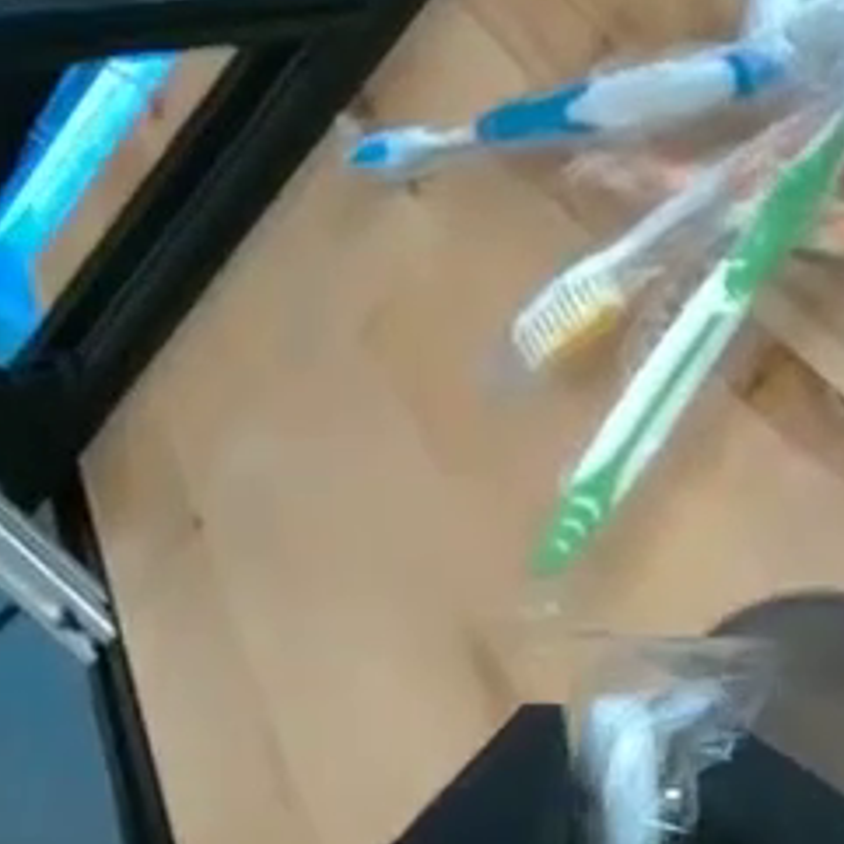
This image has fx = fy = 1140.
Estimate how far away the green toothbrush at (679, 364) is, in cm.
25.8
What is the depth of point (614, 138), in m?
0.305
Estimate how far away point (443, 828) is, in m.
0.076
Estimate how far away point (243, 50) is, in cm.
44.2
